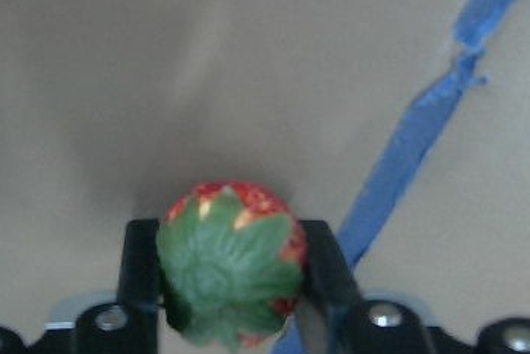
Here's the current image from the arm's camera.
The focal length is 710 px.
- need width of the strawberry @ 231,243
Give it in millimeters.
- 26mm.
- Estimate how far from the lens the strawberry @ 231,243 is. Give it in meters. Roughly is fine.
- 0.13m.
